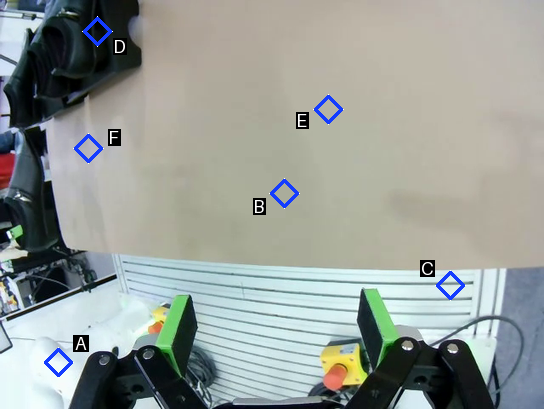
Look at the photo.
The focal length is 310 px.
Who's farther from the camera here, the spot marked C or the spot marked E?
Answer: The spot marked C
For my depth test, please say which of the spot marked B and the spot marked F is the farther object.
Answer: The spot marked F
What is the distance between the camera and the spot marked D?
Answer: Approx. 418 mm
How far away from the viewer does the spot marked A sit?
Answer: Approx. 577 mm
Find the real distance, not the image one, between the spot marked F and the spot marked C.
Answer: Approx. 818 mm
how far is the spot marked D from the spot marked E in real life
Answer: Approx. 429 mm
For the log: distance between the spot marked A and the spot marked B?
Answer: Approx. 706 mm
